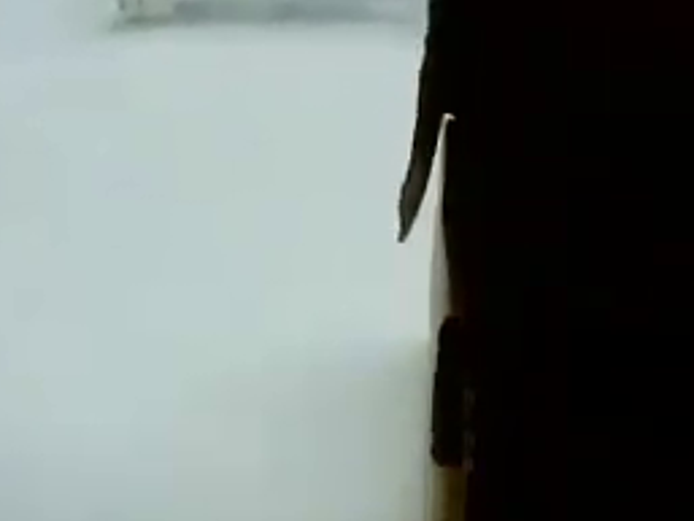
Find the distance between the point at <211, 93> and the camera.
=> It's roughly 35.1 centimetres from the lens.
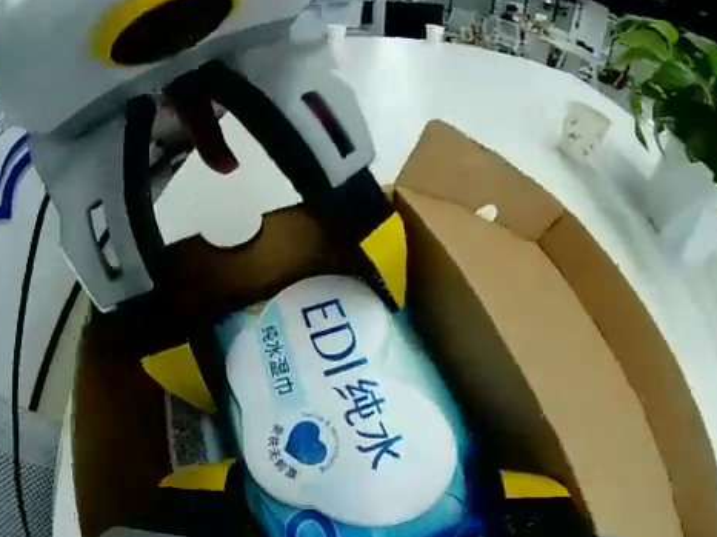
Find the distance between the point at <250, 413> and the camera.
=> It's roughly 10.7 centimetres from the lens.
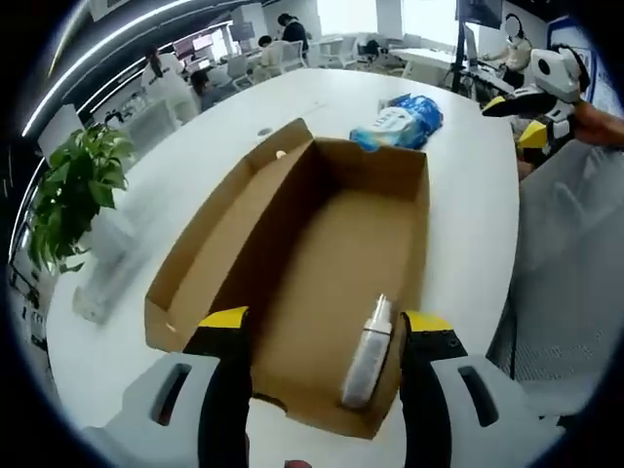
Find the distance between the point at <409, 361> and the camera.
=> It's roughly 6.7 centimetres from the lens.
